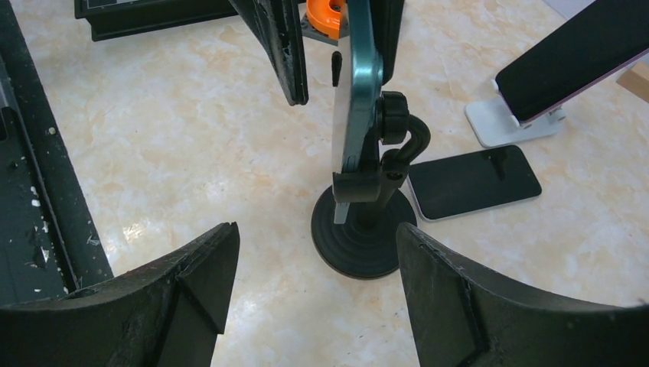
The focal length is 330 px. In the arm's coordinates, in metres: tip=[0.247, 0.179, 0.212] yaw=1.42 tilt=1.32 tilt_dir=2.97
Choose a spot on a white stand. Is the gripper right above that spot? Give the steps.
White stand: at (499, 129)
Spot straight below the gripper: (307, 294)
Error right in the picture ≈ 0.234 m
Error up in the picture ≈ 0.194 m
Picture right, in the arm's axes = (cos(yaw), sin(yaw)) = (cos(1.42), sin(1.42)) = (0.150, 0.989)
Picture up, in the arm's axes = (-sin(yaw), cos(yaw)) = (-0.989, 0.150)
Move = error right · picture right + error up · picture up = 0.234 · (0.150, 0.989) + 0.194 · (-0.989, 0.150) = (-0.157, 0.261) m
Goal = tip + move = (0.247, 0.179) + (-0.157, 0.261) = (0.090, 0.440) m
Distance to move = √((-0.157)² + 0.261²) = 0.305 m
Lined up (within 0.02 m)? 0.305 ≥ 0.02, so no
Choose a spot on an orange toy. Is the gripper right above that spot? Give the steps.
Orange toy: at (318, 17)
Spot straight below the gripper: (307, 294)
Error right in the picture ≈ 0.007 m
Error up in the picture ≈ 0.357 m
Picture right, in the arm's axes = (cos(yaw), sin(yaw)) = (cos(1.42), sin(1.42)) = (0.150, 0.989)
Picture up, in the arm's axes = (-sin(yaw), cos(yaw)) = (-0.989, 0.150)
Move = error right · picture right + error up · picture up = 0.007 · (0.150, 0.989) + 0.357 · (-0.989, 0.150) = (-0.352, 0.060) m
Goal = tip + move = (0.247, 0.179) + (-0.352, 0.060) = (-0.105, 0.239) m
Distance to move = √((-0.352)² + 0.060²) = 0.357 m
Lined up (within 0.02 m)? 0.357 ≥ 0.02, so no
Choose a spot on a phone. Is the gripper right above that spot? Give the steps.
Phone: at (469, 183)
Spot straight below the gripper: (307, 294)
Error right in the picture ≈ 0.183 m
Error up in the picture ≈ 0.121 m
Picture right, in the arm's axes = (cos(yaw), sin(yaw)) = (cos(1.42), sin(1.42)) = (0.150, 0.989)
Picture up, in the arm's axes = (-sin(yaw), cos(yaw)) = (-0.989, 0.150)
Move = error right · picture right + error up · picture up = 0.183 · (0.150, 0.989) + 0.121 · (-0.989, 0.150) = (-0.092, 0.199) m
Goal = tip + move = (0.247, 0.179) + (-0.092, 0.199) = (0.155, 0.378) m
Distance to move = √((-0.092)² + 0.199²) = 0.219 m
Lined up (within 0.02 m)? 0.219 ≥ 0.02, so no
